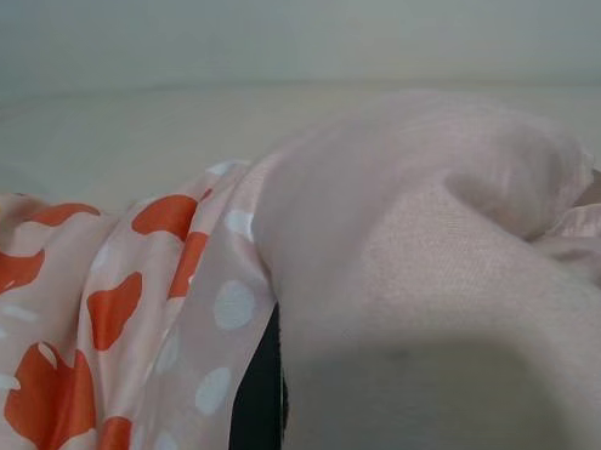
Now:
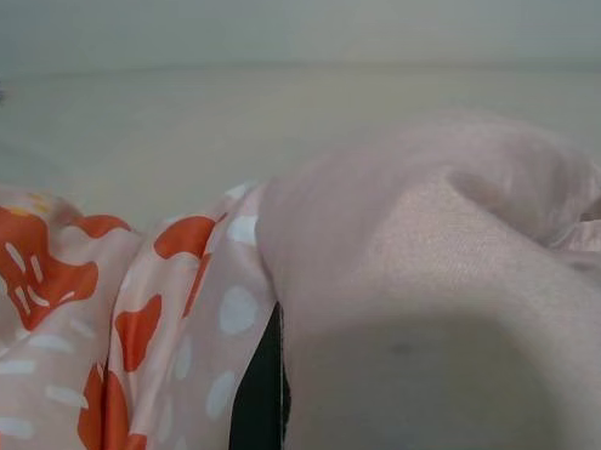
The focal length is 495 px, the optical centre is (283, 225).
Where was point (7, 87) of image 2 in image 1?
[2, 109]
